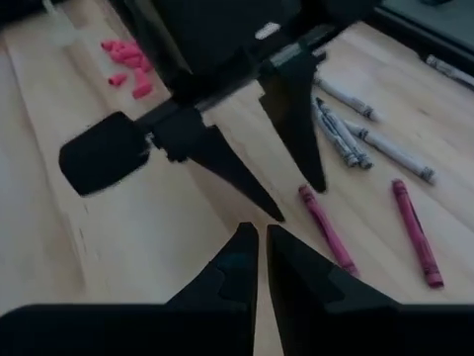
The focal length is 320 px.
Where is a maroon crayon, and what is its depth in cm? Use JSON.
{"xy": [407, 212], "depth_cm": 23.4}
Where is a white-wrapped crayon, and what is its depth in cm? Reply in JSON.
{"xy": [379, 142], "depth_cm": 26.9}
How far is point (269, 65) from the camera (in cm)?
16.7
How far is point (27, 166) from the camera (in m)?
0.311
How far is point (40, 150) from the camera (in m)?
0.322
